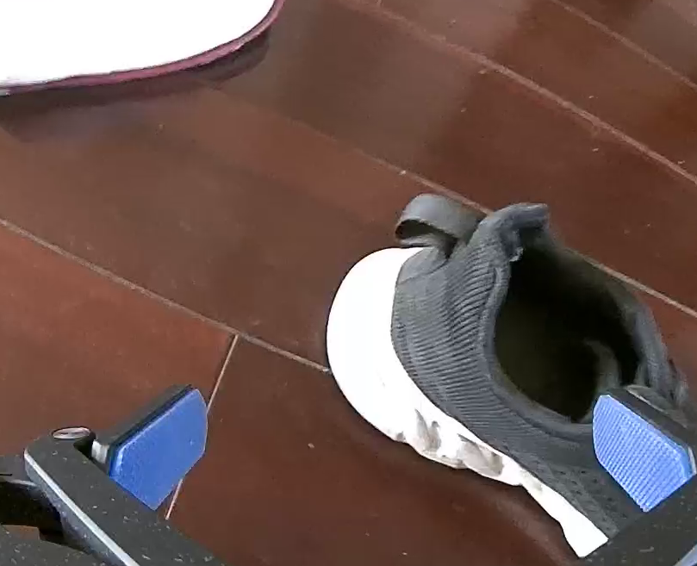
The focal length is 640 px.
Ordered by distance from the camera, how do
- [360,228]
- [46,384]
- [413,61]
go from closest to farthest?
[46,384] → [360,228] → [413,61]

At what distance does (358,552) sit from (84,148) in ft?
0.725

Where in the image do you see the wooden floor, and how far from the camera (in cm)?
(60,275), 26.0 cm

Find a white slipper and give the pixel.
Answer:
[43,15]

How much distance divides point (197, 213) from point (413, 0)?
0.734 feet

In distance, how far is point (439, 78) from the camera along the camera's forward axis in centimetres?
37.9

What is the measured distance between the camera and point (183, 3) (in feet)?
0.996

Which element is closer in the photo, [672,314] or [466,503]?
[466,503]

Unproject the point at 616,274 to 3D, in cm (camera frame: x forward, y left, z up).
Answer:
(36.0, -15.9, 0.4)

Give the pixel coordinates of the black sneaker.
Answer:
(491, 360)

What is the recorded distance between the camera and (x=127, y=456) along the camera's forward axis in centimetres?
9.6

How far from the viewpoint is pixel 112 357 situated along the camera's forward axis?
25.4 cm

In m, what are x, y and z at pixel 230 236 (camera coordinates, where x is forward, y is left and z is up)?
(0.293, 0.055, 0.021)

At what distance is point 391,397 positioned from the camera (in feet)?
0.863

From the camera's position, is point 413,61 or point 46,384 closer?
point 46,384

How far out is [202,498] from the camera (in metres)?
0.243

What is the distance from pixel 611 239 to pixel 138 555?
0.360 metres

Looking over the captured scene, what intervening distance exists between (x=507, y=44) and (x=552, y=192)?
0.121 metres

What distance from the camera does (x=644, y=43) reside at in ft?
1.591

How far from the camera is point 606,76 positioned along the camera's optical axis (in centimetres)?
44.2
